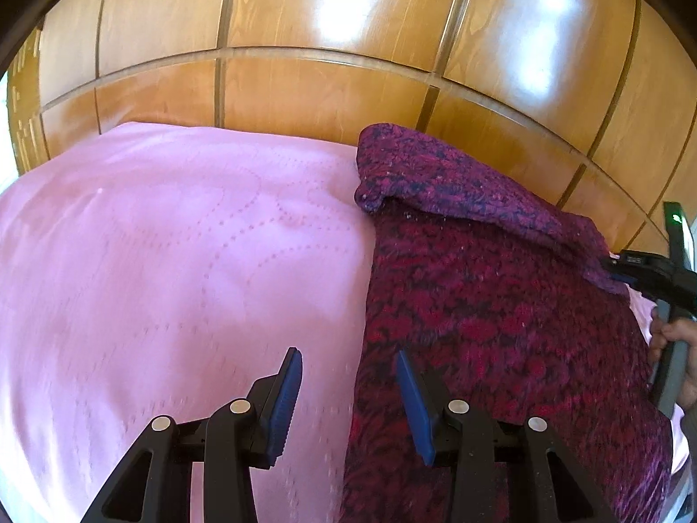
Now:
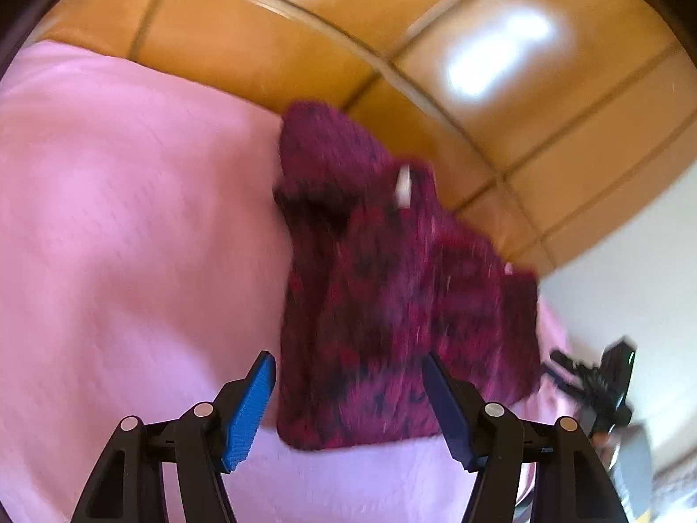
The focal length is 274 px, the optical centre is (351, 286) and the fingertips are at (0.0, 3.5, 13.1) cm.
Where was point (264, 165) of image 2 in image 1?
[351, 185]
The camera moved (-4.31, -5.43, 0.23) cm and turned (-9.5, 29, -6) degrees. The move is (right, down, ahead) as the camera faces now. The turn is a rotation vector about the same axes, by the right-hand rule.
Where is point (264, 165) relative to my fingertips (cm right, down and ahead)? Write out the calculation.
Match in image 1: (351, 185)
Lens distortion: too large to triangulate
Depth by eye ~ 25.6 cm
Right of the camera ~ -9.0 cm
Down from the camera ~ -12.6 cm
From the fingertips = (right, down, depth) - fingertips = (-9.0, -12.6, 25.6) - (0.0, 3.5, 13.1) = (-9.0, -16.1, 12.5) cm
Between the fingers? no
